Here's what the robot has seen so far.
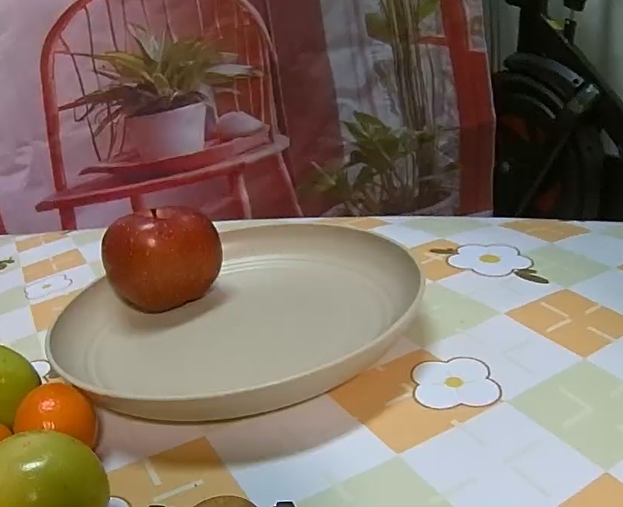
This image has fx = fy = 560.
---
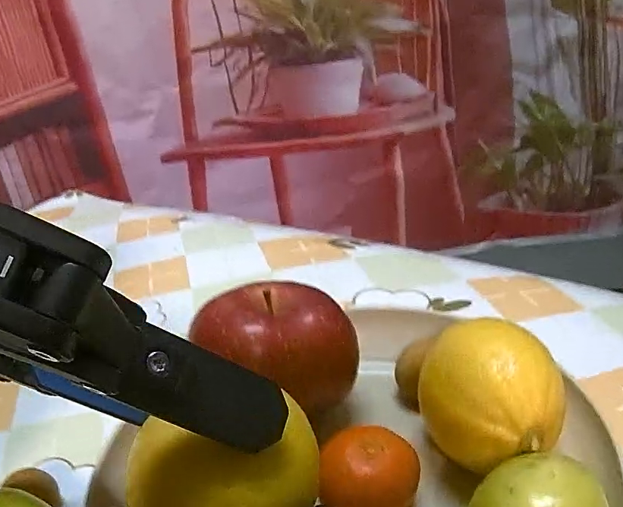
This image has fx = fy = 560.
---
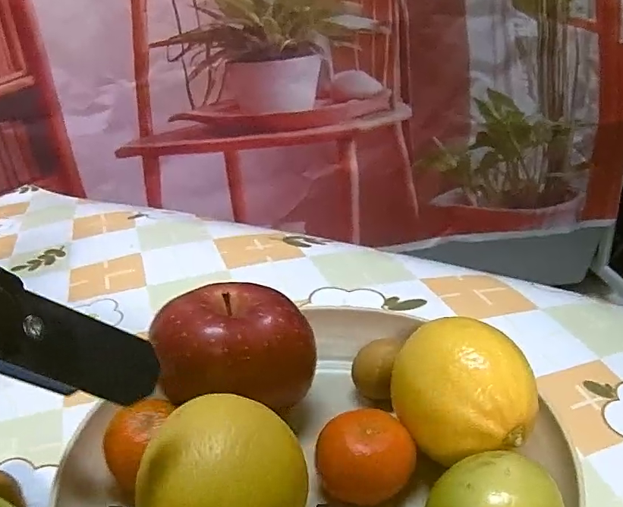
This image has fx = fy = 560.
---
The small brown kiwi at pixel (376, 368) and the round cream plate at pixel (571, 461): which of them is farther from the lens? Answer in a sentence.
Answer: It's the small brown kiwi.
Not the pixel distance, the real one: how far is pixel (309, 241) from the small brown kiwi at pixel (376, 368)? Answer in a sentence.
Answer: That's roughly 19 cm.
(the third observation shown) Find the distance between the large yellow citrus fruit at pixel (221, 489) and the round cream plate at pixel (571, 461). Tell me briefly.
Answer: Best guess: 13 cm.
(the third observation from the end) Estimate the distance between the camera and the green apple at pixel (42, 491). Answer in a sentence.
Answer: Its depth is about 15 cm.
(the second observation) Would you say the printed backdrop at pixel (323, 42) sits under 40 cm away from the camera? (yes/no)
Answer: No.
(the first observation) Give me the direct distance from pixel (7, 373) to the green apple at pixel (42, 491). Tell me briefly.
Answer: Somewhere around 10 cm.
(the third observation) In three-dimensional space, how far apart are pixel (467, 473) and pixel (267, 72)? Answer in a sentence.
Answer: It comes to 76 cm.
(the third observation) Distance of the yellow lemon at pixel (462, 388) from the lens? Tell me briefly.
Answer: Roughly 19 cm.
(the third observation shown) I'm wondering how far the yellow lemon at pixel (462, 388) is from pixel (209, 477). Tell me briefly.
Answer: About 9 cm.
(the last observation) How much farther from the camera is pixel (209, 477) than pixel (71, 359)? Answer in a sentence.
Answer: My estimate is 3 cm.
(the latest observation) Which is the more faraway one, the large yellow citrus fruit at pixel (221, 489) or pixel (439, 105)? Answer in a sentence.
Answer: Pixel (439, 105) is more distant.
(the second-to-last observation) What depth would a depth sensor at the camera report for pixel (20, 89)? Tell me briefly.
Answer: Depth: 74 cm.
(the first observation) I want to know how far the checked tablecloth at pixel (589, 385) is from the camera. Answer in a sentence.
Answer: The camera is 23 cm from the checked tablecloth at pixel (589, 385).
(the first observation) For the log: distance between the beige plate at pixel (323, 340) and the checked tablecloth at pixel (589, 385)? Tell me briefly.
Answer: Around 13 cm.
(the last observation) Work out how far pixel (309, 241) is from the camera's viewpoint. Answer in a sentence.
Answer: Pixel (309, 241) sits about 42 cm away.
